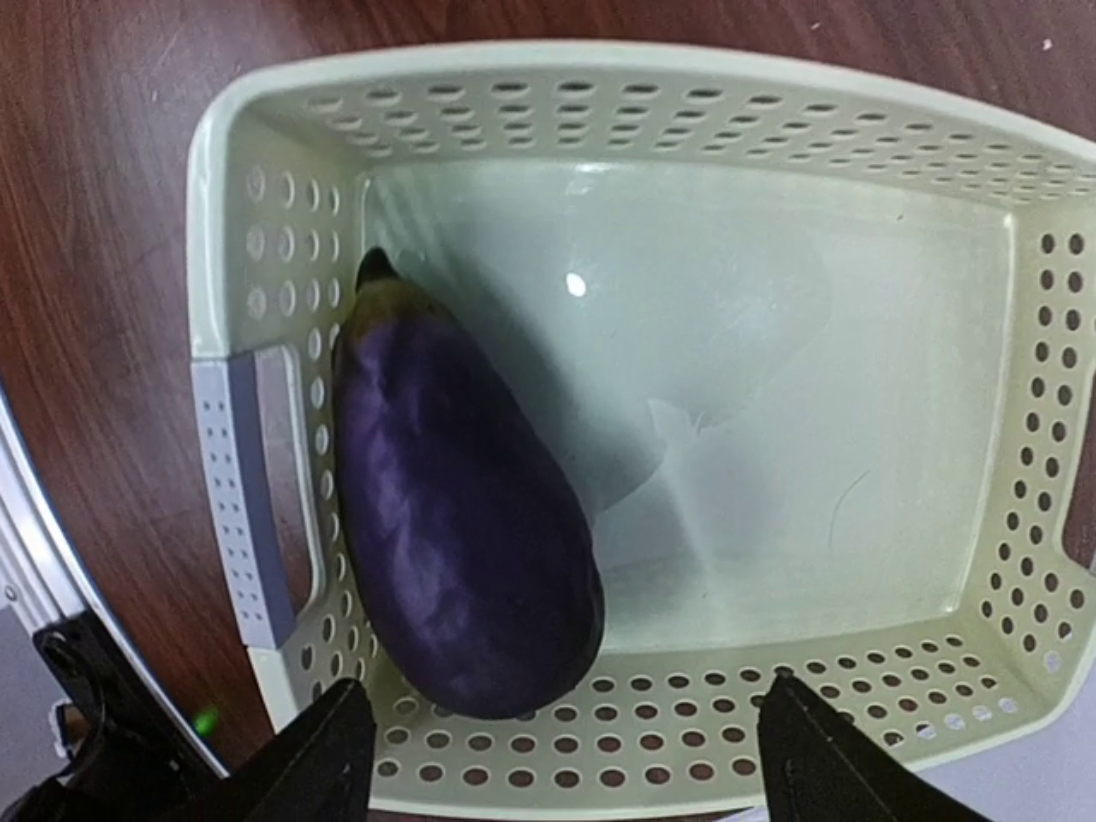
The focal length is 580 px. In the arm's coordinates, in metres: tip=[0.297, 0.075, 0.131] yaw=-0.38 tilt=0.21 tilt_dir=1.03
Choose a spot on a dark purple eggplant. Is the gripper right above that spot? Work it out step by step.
Dark purple eggplant: pixel (466, 530)
Going straight down, the gripper lands at: (556, 562)
Error right in the picture ≈ -0.023 m
Error up in the picture ≈ 0.014 m
Picture right, in the arm's axes = (cos(yaw), sin(yaw)) = (cos(-0.38), sin(-0.38)) = (0.929, -0.371)
Picture up, in the arm's axes = (-sin(yaw), cos(yaw)) = (0.371, 0.929)
Move = error right * picture right + error up * picture up = -0.023 * (0.929, -0.371) + 0.014 * (0.371, 0.929) = (-0.016, 0.022) m
Target = tip + move = (0.297, 0.075) + (-0.016, 0.022) = (0.281, 0.097) m
Length of the move = sqrt((-0.016)^2 + 0.022^2) = 0.027 m
Lined up (within 0.02 m)? 0.027 >= 0.02, so no
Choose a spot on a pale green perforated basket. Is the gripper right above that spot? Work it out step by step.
Pale green perforated basket: pixel (781, 295)
Going straight down, the gripper lands at: (556, 562)
Error right in the picture ≈ 0.083 m
Error up in the picture ≈ 0.071 m
Picture right, in the arm's axes = (cos(yaw), sin(yaw)) = (cos(-0.38), sin(-0.38)) = (0.929, -0.371)
Picture up, in the arm's axes = (-sin(yaw), cos(yaw)) = (0.371, 0.929)
Move = error right * picture right + error up * picture up = 0.083 * (0.929, -0.371) + 0.071 * (0.371, 0.929) = (0.103, 0.035) m
Target = tip + move = (0.297, 0.075) + (0.103, 0.035) = (0.400, 0.110) m
Length of the move = sqrt(0.103^2 + 0.035^2) = 0.109 m
Lined up (within 0.02 m)? 0.109 >= 0.02, so no
